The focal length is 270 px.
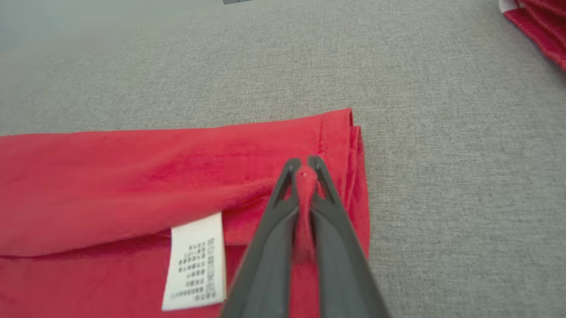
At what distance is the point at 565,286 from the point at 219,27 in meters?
0.331

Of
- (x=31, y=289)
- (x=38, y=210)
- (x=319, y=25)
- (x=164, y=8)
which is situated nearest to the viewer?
(x=31, y=289)

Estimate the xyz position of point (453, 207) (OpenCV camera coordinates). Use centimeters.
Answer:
(8.5, 2.5, 13.3)

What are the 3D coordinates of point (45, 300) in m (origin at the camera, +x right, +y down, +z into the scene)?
(-0.123, 0.073, 0.143)

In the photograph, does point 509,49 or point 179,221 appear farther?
point 509,49

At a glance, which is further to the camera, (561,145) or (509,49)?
(509,49)

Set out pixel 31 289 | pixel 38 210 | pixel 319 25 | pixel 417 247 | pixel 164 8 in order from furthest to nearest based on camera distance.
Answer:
pixel 164 8 → pixel 319 25 → pixel 38 210 → pixel 31 289 → pixel 417 247

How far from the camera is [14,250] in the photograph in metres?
0.163

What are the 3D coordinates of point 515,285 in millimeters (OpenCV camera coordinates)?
(99, 54, 112)

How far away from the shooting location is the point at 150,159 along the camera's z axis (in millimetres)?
185

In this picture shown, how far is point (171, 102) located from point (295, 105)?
10.6cm

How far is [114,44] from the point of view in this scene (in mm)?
326

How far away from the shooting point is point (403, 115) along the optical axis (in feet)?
0.557

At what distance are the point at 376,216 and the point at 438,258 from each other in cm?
3.3

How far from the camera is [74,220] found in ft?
0.534

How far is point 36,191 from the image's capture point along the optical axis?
0.189m

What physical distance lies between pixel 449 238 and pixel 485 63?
0.448 feet

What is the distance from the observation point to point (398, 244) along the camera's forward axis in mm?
130

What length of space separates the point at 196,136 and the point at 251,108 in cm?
4.4

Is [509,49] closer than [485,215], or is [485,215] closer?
[485,215]

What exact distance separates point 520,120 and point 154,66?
0.979ft

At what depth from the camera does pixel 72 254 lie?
0.160m

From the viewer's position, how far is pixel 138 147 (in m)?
0.195
